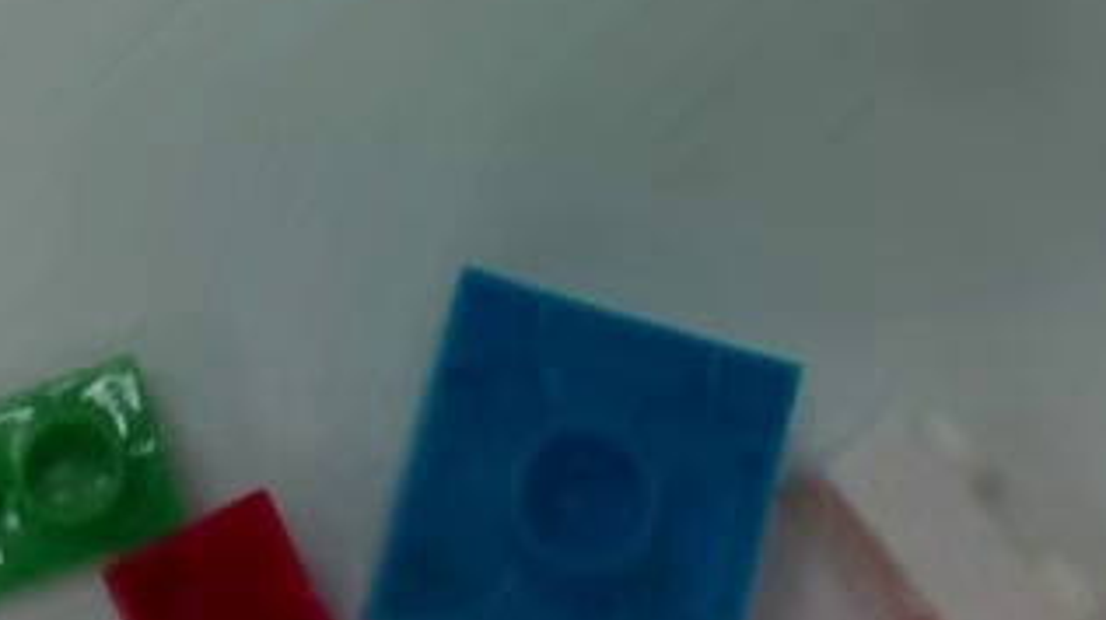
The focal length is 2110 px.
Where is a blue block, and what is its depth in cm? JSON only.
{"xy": [586, 485], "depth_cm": 18.4}
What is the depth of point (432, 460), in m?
0.184
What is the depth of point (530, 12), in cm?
20.5
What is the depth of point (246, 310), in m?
0.194
